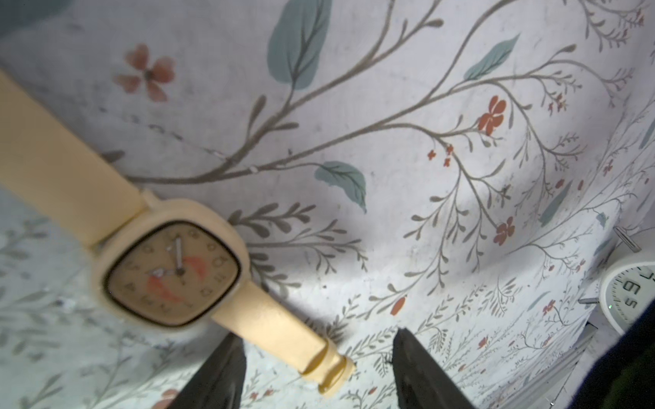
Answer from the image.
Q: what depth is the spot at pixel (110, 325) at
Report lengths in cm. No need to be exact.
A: 7
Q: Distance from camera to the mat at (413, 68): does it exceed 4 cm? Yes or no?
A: Yes
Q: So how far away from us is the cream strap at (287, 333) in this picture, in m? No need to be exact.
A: 0.10
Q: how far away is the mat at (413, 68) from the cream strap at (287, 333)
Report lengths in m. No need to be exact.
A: 0.10
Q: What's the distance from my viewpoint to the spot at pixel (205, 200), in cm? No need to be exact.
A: 7
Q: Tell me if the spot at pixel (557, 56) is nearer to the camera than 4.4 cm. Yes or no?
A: No
